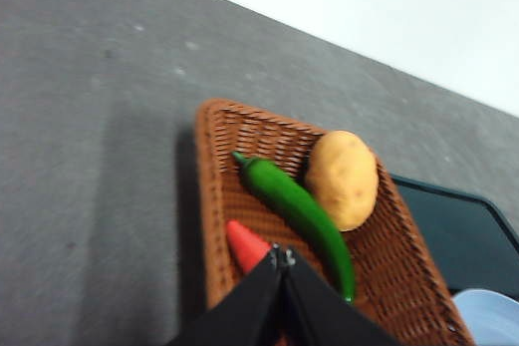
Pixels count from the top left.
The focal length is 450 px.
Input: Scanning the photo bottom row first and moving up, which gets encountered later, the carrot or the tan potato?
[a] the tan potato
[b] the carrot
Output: [a] the tan potato
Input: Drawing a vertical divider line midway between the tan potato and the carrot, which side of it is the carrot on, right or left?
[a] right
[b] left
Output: [b] left
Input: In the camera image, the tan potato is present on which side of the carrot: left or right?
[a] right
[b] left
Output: [a] right
